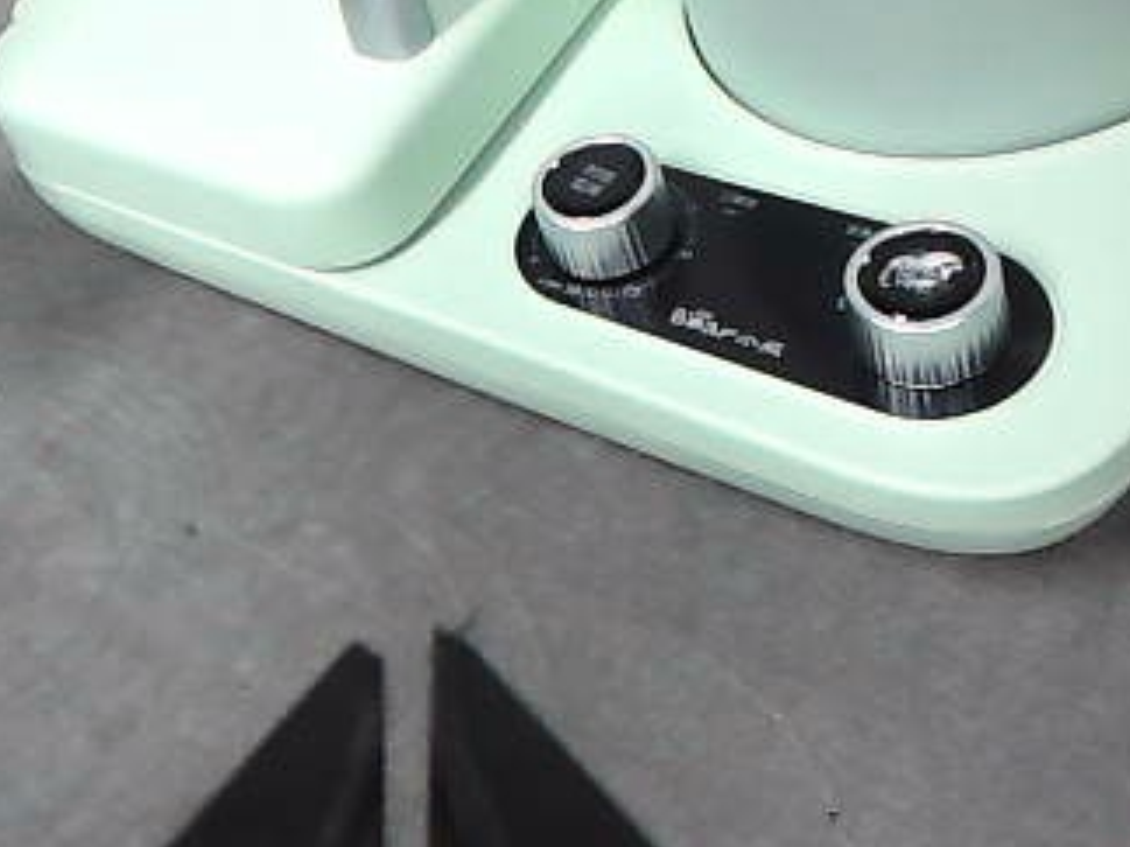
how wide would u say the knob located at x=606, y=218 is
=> Maybe 1.3 inches.
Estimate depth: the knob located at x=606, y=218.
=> Close to 15.1 inches.
